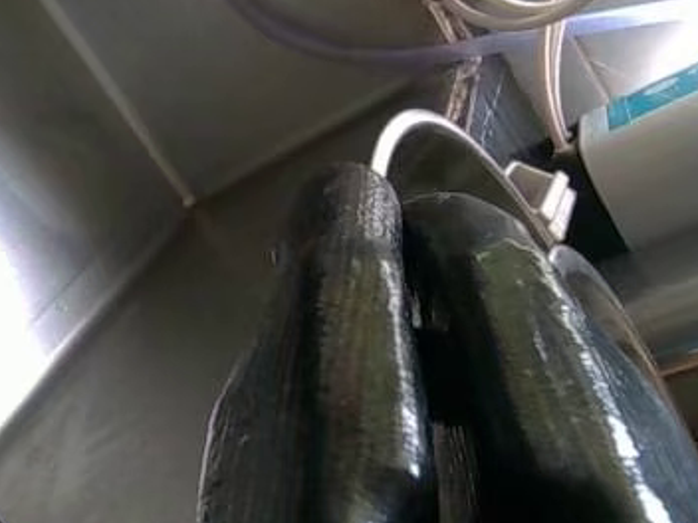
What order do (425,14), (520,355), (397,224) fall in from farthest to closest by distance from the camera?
(425,14), (397,224), (520,355)

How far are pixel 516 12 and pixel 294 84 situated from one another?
0.175 meters

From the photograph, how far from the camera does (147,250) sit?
507 mm

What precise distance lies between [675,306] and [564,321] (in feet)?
1.045

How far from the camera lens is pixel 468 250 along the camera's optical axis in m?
0.077

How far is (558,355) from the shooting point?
64 millimetres

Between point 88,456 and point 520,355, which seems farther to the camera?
point 88,456

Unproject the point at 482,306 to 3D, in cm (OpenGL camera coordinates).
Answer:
(1.1, -0.4, -6.9)

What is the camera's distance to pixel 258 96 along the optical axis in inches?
20.61

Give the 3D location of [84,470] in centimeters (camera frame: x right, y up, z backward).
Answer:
(-11.2, -8.8, -33.8)

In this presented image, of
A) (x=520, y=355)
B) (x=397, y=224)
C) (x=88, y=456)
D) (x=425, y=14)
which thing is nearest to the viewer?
(x=520, y=355)

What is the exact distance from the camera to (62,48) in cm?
51.7

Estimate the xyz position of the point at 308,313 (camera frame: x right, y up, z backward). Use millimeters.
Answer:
(-3, -4, -66)

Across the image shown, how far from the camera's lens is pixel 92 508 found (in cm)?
32.3

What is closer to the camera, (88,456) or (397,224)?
(397,224)

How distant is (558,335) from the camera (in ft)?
0.217

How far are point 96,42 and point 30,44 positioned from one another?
4.6cm

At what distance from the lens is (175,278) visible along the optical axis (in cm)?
46.8

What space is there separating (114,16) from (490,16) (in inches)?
10.42

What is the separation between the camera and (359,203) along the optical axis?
3.28 inches

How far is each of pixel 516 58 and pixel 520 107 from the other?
0.107 feet

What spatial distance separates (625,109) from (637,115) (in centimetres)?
2.0
